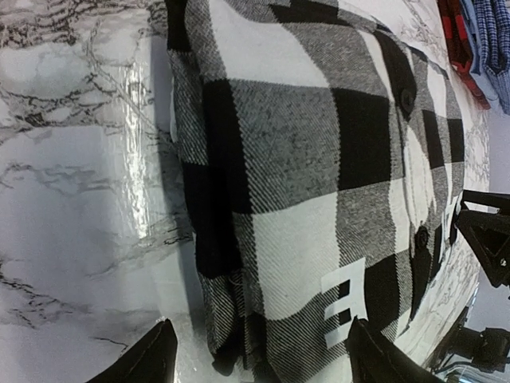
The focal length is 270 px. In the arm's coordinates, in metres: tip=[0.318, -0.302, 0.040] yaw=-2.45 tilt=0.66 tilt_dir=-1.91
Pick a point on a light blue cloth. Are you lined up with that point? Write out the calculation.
Light blue cloth: at (476, 72)
Where the gripper would land, going straight down: (262, 336)
Gap right in the image ≈ 0.342 m
Gap up in the image ≈ 0.195 m
Image right, in the arm's axes = (cos(yaw), sin(yaw)) = (cos(-2.45), sin(-2.45)) = (-0.770, -0.638)
Image up, in the arm's axes = (-sin(yaw), cos(yaw)) = (0.638, -0.770)
Move = gap right × image right + gap up × image up = 0.342 × (-0.770, -0.638) + 0.195 × (0.638, -0.770) = (-0.139, -0.368) m
New position = tip + move = (0.318, -0.302) + (-0.139, -0.368) = (0.179, -0.670) m
Length of the move = √((-0.139)² + (-0.368)²) = 0.393 m
Lined up (within 0.02 m)? 0.393 ≥ 0.02, so no
